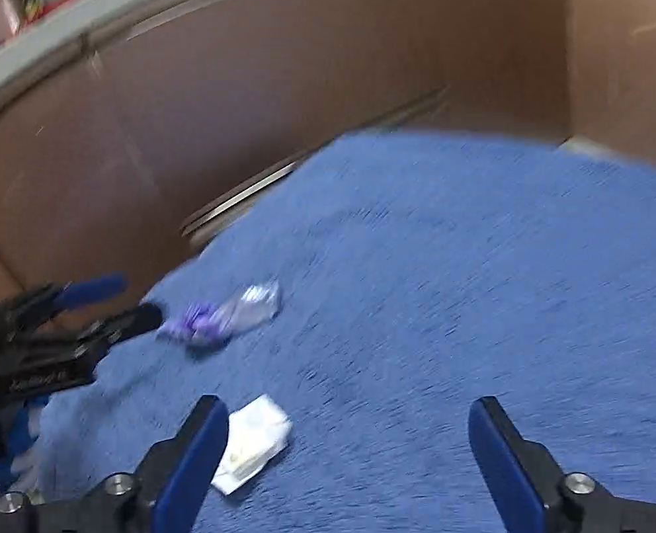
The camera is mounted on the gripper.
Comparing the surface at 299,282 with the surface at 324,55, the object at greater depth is the surface at 324,55.
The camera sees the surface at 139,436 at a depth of 28.3 cm.
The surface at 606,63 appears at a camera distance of 85.9 cm.
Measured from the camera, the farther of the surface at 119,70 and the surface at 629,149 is the surface at 629,149.
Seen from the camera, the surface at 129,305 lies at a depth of 58.5 cm.
